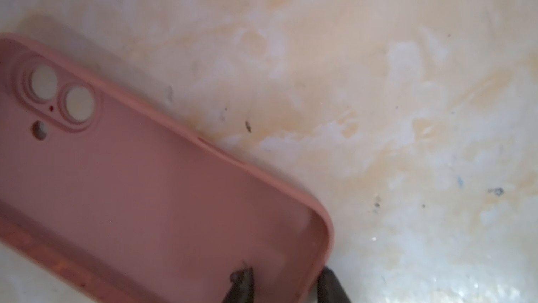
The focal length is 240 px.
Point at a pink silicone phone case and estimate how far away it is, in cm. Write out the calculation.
Pixel: (137, 211)
Edges: (79, 288), (174, 121)
Apparent span = √((174 − 79)² + (288 − 121)²) = 192 px
Actual span ≈ 7.5 cm
Depth = focal length × actual span / apparent span = 240 × 7.5 / 192 = 9.4 cm
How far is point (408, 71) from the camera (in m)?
0.093
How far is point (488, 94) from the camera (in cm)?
9.1
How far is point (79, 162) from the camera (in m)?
0.098
